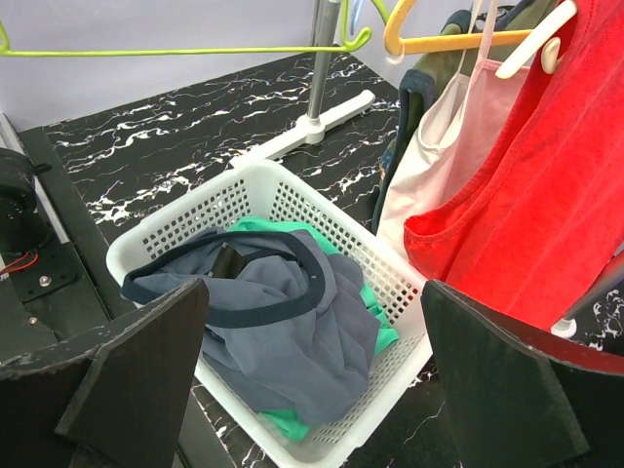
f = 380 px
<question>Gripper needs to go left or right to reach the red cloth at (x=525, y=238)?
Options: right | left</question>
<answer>right</answer>
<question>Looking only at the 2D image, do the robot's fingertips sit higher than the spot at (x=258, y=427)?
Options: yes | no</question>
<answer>yes</answer>
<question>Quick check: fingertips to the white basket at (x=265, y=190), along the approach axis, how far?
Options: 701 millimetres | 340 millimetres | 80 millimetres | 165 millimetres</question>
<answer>340 millimetres</answer>
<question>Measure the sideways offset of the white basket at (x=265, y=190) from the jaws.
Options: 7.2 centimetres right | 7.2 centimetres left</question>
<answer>7.2 centimetres left</answer>
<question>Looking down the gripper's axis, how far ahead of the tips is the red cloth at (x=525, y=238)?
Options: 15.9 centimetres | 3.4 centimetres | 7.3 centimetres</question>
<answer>15.9 centimetres</answer>
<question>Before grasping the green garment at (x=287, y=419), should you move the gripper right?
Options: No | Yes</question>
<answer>No</answer>
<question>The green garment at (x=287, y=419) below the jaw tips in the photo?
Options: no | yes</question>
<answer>yes</answer>
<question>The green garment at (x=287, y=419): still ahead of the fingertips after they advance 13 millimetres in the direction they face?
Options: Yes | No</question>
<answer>Yes</answer>
